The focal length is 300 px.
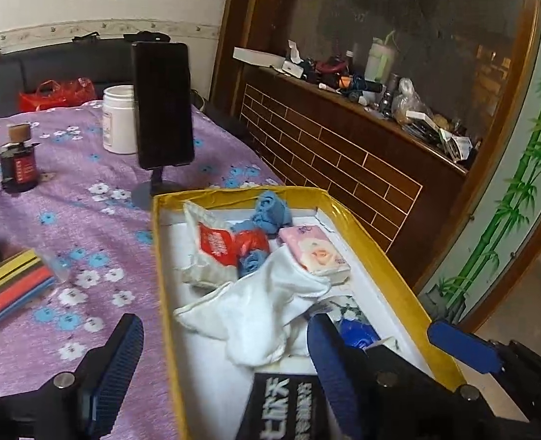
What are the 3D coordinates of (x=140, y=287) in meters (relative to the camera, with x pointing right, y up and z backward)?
(-0.123, -0.064, -0.263)

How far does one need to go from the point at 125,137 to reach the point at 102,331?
1.127 ft

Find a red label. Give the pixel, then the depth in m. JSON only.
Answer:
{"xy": [210, 242], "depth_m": 0.282}

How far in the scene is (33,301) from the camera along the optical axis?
0.21m

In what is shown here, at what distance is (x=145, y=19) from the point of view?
1377 millimetres

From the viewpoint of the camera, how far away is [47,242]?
268mm

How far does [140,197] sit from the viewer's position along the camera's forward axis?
0.38m

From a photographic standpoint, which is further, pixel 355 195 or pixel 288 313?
pixel 355 195

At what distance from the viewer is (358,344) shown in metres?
0.23

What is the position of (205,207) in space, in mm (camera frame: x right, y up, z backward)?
(-77, 15, -357)

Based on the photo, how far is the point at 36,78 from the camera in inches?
39.35

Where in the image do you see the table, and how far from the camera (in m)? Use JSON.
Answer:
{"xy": [45, 351], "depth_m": 0.178}

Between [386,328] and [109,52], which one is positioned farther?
[109,52]

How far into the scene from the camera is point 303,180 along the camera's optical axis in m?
1.15

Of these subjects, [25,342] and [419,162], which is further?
[419,162]

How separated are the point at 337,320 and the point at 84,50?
5.384 feet

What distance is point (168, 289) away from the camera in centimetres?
25.6

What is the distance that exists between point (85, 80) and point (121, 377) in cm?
146.4

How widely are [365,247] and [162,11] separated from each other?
5.921ft

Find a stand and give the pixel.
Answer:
(149, 194)
